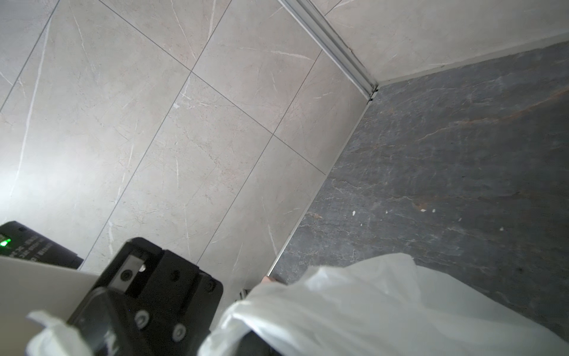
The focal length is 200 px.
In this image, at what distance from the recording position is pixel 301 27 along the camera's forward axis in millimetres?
526

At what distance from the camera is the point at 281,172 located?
597 mm

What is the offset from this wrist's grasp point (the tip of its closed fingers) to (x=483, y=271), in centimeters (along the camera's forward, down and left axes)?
(13.5, 5.0, -24.2)

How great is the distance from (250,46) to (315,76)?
191 millimetres

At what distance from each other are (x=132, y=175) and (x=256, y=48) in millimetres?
425

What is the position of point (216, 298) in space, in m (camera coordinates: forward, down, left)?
(0.142, 0.080, 0.041)

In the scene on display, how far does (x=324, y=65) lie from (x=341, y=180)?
1.023ft

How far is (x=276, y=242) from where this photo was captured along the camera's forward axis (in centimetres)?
64.0

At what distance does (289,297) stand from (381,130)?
0.48m

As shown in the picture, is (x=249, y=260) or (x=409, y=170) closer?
(x=409, y=170)

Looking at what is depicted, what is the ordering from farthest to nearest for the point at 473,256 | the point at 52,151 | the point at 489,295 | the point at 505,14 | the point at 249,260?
the point at 249,260 > the point at 52,151 > the point at 505,14 > the point at 473,256 > the point at 489,295

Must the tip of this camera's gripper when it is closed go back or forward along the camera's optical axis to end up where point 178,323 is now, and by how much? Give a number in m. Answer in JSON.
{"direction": "forward", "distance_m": 0.023}

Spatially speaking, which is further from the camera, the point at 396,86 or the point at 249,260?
the point at 249,260

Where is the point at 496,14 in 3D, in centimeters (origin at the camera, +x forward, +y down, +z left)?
(30.8, -23.5, -34.5)

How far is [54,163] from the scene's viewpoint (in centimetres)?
43.4

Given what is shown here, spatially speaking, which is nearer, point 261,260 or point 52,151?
point 52,151

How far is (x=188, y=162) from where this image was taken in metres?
0.52

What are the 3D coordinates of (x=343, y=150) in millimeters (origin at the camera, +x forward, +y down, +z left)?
(555, -72, -193)

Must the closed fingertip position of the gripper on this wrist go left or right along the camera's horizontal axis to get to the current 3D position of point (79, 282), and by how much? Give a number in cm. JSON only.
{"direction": "left", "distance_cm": 11.0}

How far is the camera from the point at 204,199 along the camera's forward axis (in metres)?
0.55

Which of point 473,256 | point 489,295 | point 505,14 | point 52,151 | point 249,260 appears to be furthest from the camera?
point 249,260

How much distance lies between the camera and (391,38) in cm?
44.4

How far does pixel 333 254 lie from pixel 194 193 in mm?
376

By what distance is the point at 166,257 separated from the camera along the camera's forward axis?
13.3 cm

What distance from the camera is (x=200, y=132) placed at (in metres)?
0.51

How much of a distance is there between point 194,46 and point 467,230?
601mm

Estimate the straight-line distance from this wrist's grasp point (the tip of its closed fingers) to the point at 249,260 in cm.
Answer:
56.7
